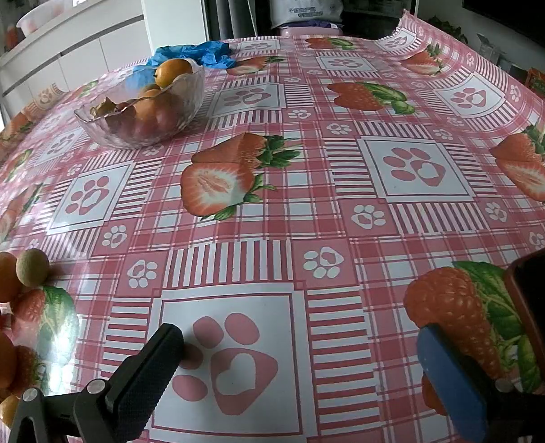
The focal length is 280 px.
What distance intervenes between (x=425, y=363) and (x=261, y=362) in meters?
0.068

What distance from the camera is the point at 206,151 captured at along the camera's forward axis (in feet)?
0.681

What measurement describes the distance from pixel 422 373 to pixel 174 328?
0.353 feet

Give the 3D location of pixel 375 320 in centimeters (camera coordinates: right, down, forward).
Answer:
(4.6, 4.4, 11.2)

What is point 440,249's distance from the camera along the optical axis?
13.3 cm

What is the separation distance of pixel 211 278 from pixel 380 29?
176.5cm

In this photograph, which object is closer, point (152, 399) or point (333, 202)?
point (152, 399)

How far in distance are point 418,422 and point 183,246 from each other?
0.145 m

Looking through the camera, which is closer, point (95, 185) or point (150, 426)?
point (150, 426)

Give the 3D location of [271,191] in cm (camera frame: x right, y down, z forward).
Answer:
(-0.1, -1.9, 17.1)

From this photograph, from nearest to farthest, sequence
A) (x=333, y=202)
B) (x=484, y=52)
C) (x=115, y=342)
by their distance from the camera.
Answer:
1. (x=115, y=342)
2. (x=333, y=202)
3. (x=484, y=52)

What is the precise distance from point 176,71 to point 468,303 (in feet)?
0.958

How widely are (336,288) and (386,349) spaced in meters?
0.037

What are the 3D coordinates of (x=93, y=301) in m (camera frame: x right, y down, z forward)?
(-0.104, 0.042, 0.130)

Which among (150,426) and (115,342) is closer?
(150,426)

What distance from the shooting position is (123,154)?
22.7cm

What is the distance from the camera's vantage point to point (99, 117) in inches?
6.98

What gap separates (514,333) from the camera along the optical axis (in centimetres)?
9.3

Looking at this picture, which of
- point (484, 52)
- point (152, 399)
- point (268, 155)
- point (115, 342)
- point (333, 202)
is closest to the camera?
point (152, 399)

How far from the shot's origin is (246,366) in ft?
0.341

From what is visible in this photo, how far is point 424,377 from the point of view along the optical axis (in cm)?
9.1

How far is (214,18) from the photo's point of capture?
955 mm

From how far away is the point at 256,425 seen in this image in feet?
0.285
